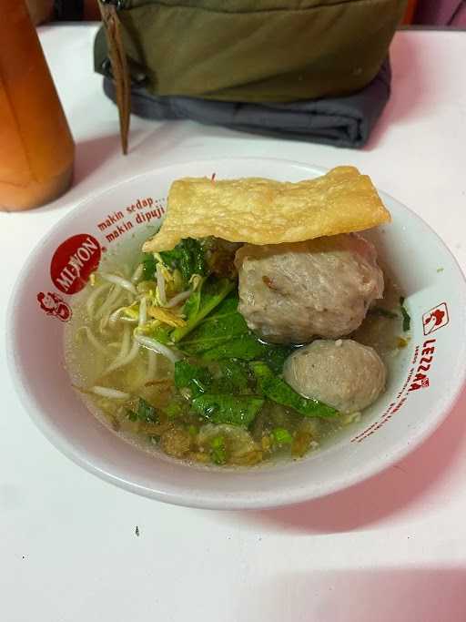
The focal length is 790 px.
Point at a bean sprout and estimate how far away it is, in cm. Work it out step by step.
Location: (158, 348)
Edge pixels: (136, 336), (179, 359)
Size in the image = √((179 - 136)² + (359 - 336)²) = 49 px
Real size ≈ 2.3 cm
Depth = focal length · real size / size in the image = 790 · 2.3 / 49 = 37.1 cm
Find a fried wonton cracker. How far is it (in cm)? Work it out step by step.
Location: (270, 209)
Edge pixels: (167, 216), (379, 201)
Size in the image = √((379 - 167)² + (216 - 201)²) = 213 px
Real size ≈ 9.0 cm
Depth = focal length · real size / size in the image = 790 · 9.0 / 213 = 33.4 cm
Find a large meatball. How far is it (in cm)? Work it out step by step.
Location: (308, 287)
Edge pixels: (240, 298), (382, 274)
Size in the image = √((382 - 240)² + (298 - 274)²) = 144 px
Real size ≈ 6.1 cm
Depth = focal length · real size / size in the image = 790 · 6.1 / 144 = 33.5 cm
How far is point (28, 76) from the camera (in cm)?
39.9
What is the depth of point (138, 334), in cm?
37.6
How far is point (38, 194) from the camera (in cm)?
44.3
